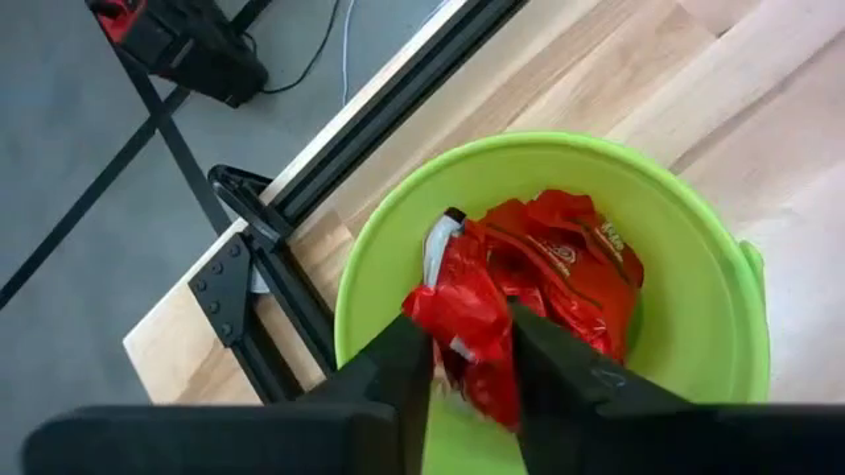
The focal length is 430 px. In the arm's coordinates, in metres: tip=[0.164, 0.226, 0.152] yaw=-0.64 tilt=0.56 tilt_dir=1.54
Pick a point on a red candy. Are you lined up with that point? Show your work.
Red candy: pixel (465, 327)
Where the gripper would land: (465, 316)
Error right in the image ≈ 0.004 m
Error up in the image ≈ -0.002 m
Image right, in the arm's axes = (cos(yaw), sin(yaw)) = (cos(-0.64), sin(-0.64)) = (0.802, -0.597)
Image up, in the arm's axes = (-sin(yaw), cos(yaw)) = (0.597, 0.802)
Move = error right × image right + error up × image up = 0.004 × (0.802, -0.597) + (-0.002) × (0.597, 0.802) = (0.002, -0.004) m
New position = tip + move = (0.164, 0.226) + (0.002, -0.004) = (0.166, 0.222) m
Distance to move = √(0.002² + (-0.004)²) = 0.004 m
Lined up (within 0.02 m)? 0.004 < 0.02, so yes
